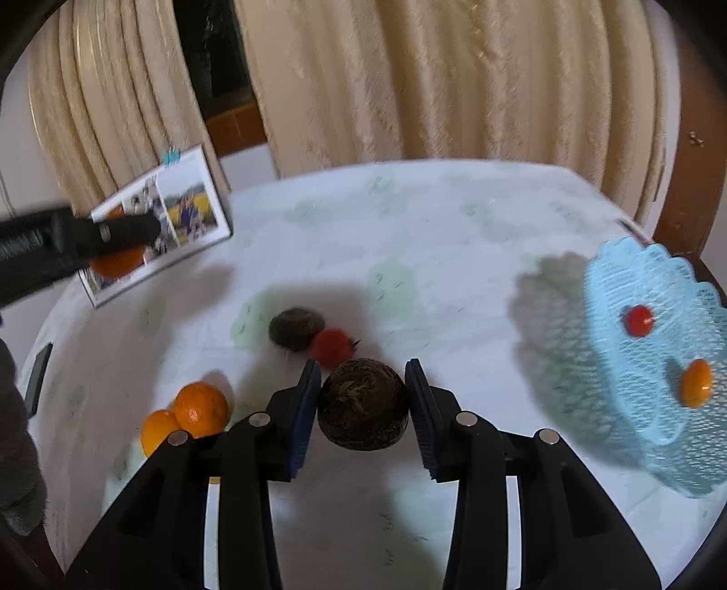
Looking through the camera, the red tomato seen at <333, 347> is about 17 centimetres away.
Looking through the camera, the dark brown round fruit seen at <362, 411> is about 10 centimetres away.
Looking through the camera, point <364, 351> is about 19 centimetres away.
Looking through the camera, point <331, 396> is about 10 centimetres away.
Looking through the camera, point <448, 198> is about 33 centimetres away.
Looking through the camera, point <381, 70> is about 48 centimetres away.
